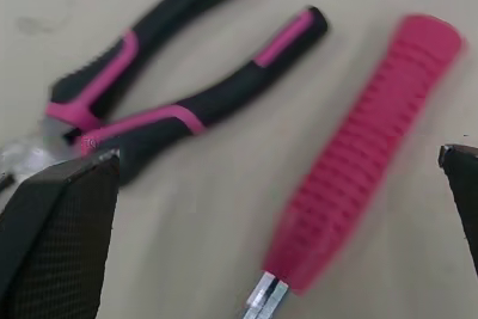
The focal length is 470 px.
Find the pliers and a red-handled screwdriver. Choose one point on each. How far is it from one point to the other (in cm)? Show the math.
Pliers: pixel (71, 132), depth: about 16.1 cm
Red-handled screwdriver: pixel (323, 213), depth: about 14.3 cm
Gap in the image plane: about 8.7 cm
Depth gap = 16.1 - 14.3 = 1.8 cm
Distance = sqrt(gap in the image plane^2 + depth gap^2) = sqrt(8.7^2 + 1.8^2) = 8.9 cm
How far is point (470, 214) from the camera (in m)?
0.092
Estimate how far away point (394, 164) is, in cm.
15.4
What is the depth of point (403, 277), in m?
0.140
